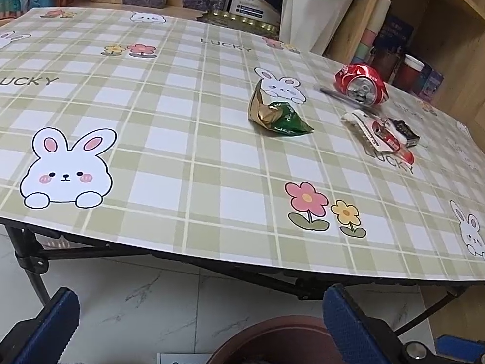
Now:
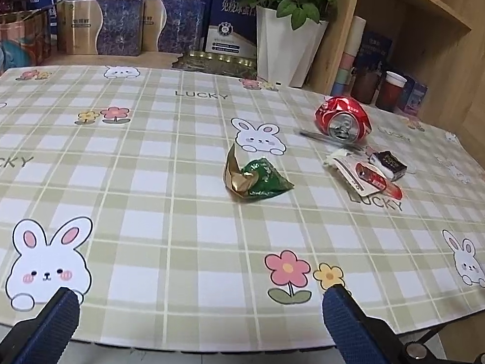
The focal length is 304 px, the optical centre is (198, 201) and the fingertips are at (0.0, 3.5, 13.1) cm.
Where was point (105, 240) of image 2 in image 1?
[128, 150]
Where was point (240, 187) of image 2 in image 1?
[265, 117]
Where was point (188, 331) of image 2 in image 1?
[209, 240]
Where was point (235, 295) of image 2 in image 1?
[257, 213]
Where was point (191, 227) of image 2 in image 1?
[214, 149]
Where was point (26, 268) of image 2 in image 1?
[44, 170]
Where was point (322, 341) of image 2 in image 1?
[338, 269]
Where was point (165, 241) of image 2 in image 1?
[188, 157]
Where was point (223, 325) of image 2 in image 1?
[243, 239]
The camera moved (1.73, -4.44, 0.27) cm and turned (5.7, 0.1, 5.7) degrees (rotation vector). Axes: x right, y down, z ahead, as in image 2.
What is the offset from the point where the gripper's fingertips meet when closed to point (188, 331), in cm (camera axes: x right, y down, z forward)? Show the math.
Match in image 1: (209, 240)
Lens distortion: too large to triangulate
Depth ≈ 19.3 cm
Right of the camera ≈ -0.7 cm
Down from the camera ≈ 8.9 cm
From the fingertips = (right, down, depth) - fingertips = (-0.7, 8.9, 19.3) - (0.0, 3.5, 13.1) = (-0.7, 5.4, 6.2) cm
Between the fingers? no
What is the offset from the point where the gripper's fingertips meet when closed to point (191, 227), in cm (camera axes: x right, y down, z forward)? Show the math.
Match in image 1: (214, 149)
Lens distortion: small
Without the rotation = (214, 149) rotated by (-5.7, -0.1, -5.7) degrees = (210, 178)
Disparity in y = 178 - 227 = -49 px
Pixels from centre = 178 - 201 = -23 px
Depth = (focal length × move down - pixels from centre × move ahead) / disparity = (304 × (-4.44) - (-23) × 0.27) / (-49) = (-1349.76 - (-6.21)) / (-49) = -1343.55 / (-49) = 27.4 cm
Right of the camera = (x - centre x) × depth / focal length = (191 - 198) × 27.4 / 304 = -0.6 cm
Down from the camera = (y - centre y) × depth / focal length = (227 - 201) × 27.4 / 304 = 2.3 cm
From the fingertips = (right, down, depth) - fingertips = (-0.6, 2.3, 27.4) - (0.0, 3.5, 13.1) = (-0.6, -1.2, 14.3) cm
Between the fingers? no
